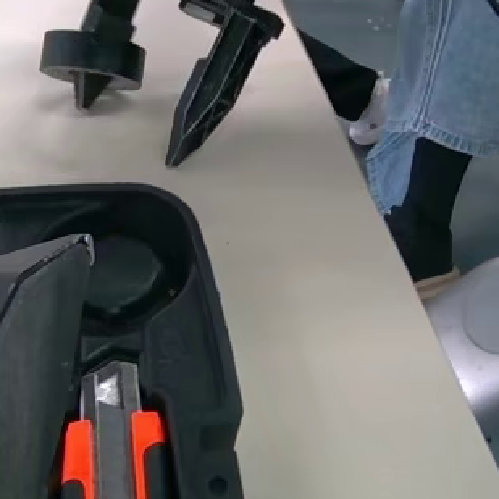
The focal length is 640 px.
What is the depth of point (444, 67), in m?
0.850
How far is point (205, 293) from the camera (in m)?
0.210
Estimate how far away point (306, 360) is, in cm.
22.4
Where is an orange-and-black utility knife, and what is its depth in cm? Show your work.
Location: (113, 469)
Edge pixels: (63, 477), (165, 477)
Span in the image = 165 - 63 = 102 px
Real span ≈ 2.8 cm
Distance from the camera = focal length · real span / span in the image = 640 · 2.8 / 102 = 17.6 cm
